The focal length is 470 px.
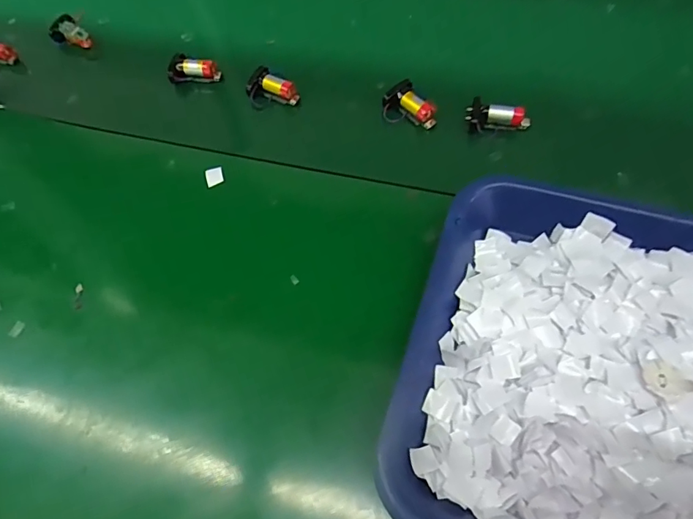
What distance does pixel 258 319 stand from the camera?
795 millimetres

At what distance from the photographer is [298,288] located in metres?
0.797

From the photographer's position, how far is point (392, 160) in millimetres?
435

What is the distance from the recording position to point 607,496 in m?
0.269

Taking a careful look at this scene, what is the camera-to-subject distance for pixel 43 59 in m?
0.527

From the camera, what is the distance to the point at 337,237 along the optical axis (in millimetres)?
781

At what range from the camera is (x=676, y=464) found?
27.7 cm

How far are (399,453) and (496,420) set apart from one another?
6.3 centimetres

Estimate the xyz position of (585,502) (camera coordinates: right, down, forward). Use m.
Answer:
(0.135, 0.138, 0.265)

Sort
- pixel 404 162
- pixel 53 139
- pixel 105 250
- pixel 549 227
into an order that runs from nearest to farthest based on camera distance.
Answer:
pixel 549 227
pixel 404 162
pixel 53 139
pixel 105 250

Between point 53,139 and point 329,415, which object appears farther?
point 329,415

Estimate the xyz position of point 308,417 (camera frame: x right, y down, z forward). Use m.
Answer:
(-0.063, 0.264, 0.780)

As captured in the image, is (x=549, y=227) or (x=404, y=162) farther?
(x=404, y=162)

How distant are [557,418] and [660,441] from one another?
6.0 centimetres

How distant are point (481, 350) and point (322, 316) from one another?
0.501 m

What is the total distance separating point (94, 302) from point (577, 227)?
26.86 inches

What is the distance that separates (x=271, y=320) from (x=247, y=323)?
42 mm

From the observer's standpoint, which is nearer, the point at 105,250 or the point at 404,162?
the point at 404,162

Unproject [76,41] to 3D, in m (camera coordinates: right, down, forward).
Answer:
(-0.303, -0.244, 0.524)

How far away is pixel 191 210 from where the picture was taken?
76.9cm

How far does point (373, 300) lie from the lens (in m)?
0.769

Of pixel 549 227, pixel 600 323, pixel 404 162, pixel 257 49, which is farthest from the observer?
pixel 257 49

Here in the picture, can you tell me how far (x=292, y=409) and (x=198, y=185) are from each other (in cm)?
40.3
